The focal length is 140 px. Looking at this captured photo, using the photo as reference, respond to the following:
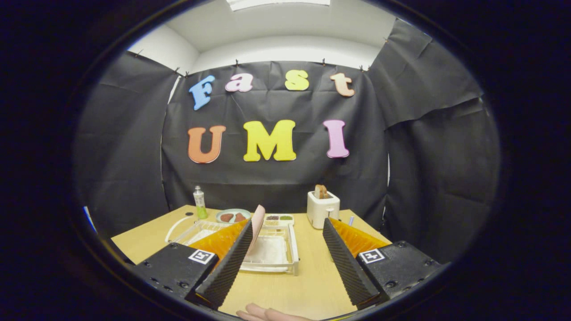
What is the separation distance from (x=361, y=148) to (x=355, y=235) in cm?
97.9

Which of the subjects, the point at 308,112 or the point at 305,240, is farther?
the point at 308,112

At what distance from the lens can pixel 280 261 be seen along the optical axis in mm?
347

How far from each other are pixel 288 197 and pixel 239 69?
1.236 meters

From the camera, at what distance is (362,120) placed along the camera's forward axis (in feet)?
3.085

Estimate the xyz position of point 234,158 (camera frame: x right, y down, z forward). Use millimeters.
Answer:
(-358, -39, 896)

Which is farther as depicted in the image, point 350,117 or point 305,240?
point 350,117

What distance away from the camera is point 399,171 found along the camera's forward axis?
0.759m

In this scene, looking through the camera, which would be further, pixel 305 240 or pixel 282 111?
pixel 282 111

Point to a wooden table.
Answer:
(308, 285)

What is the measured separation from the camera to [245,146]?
35.68 inches

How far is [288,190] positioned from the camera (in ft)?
2.980

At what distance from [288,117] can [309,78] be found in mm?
449

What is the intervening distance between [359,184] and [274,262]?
81.8cm

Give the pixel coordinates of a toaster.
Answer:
(323, 207)

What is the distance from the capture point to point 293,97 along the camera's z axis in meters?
0.934

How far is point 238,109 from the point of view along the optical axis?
0.897 metres

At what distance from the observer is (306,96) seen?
94.6 cm

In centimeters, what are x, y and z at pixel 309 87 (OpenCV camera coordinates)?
(15.2, -67.9, 94.7)
